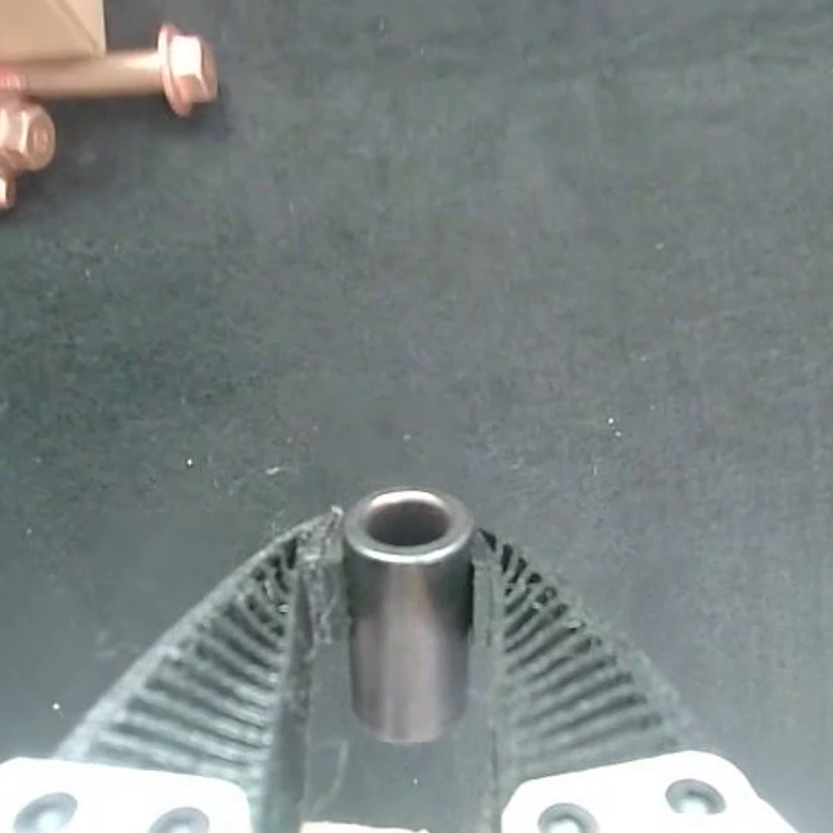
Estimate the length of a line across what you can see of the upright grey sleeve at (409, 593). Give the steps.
Real size: about 4.2 cm
Edges: (409, 489), (409, 742)
Apparent size = 742 - 489 = 253 px
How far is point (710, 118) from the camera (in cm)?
23.3
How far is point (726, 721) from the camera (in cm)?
22.7
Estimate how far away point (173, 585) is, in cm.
22.0
